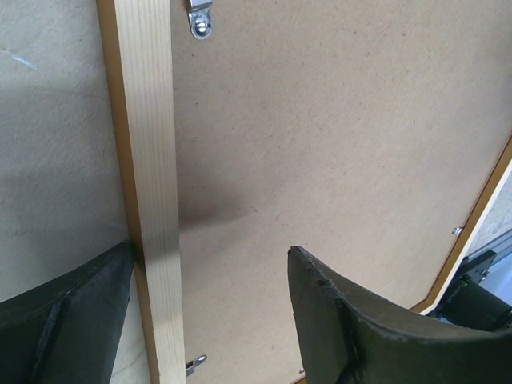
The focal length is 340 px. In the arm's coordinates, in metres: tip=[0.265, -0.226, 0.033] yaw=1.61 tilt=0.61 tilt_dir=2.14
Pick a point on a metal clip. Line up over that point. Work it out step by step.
Metal clip: pixel (202, 19)
Where the gripper would land: (194, 232)
Gap right in the image ~ 0.005 m
Gap up in the image ~ 0.089 m
Image right, in the arm's axes = (cos(yaw), sin(yaw)) = (cos(1.61), sin(1.61)) = (-0.039, 0.999)
Image up, in the arm's axes = (-sin(yaw), cos(yaw)) = (-0.999, -0.039)
Move = gap right * image right + gap up * image up = 0.005 * (-0.039, 0.999) + 0.089 * (-0.999, -0.039) = (-0.089, 0.002) m
Goal = tip + move = (0.265, -0.226) + (-0.089, 0.002) = (0.176, -0.224) m
Length of the move = sqrt((-0.089)**2 + 0.002**2) = 0.089 m
Lined up already (within 0.02 m)? 0.089 >= 0.02, so no
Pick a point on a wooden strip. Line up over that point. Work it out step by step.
Wooden strip: pixel (133, 19)
Where the gripper would land: (194, 232)
Gap right in the image ~ -0.020 m
Gap up in the image ~ 0.090 m
Image right, in the arm's axes = (cos(yaw), sin(yaw)) = (cos(1.61), sin(1.61)) = (-0.039, 0.999)
Image up, in the arm's axes = (-sin(yaw), cos(yaw)) = (-0.999, -0.039)
Move = gap right * image right + gap up * image up = -0.020 * (-0.039, 0.999) + 0.090 * (-0.999, -0.039) = (-0.089, -0.023) m
Goal = tip + move = (0.265, -0.226) + (-0.089, -0.023) = (0.176, -0.249) m
Length of the move = sqrt((-0.089)**2 + (-0.023)**2) = 0.092 m
Lined up already (within 0.02 m)? 0.092 >= 0.02, so no
